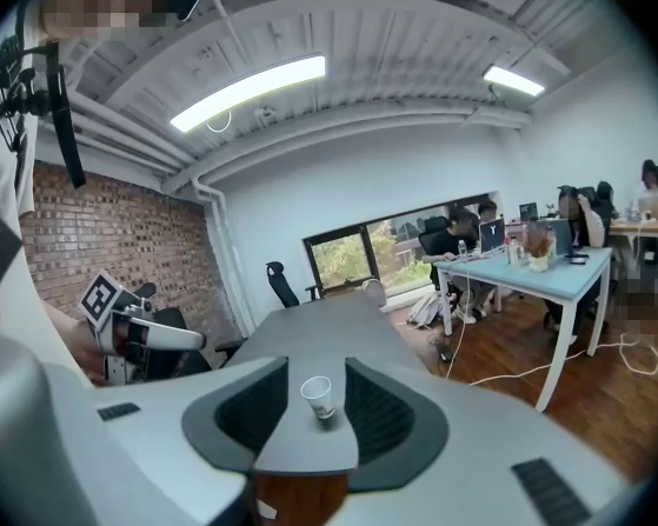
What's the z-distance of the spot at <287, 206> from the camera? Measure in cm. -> 227.7 centimetres
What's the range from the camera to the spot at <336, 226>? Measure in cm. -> 234.9 centimetres
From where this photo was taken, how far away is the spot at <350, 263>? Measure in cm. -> 259.9 centimetres
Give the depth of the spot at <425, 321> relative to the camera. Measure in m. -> 1.833 metres
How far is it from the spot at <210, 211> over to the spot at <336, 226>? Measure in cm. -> 185.0 centimetres
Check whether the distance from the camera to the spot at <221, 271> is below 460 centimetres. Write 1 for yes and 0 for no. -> 1
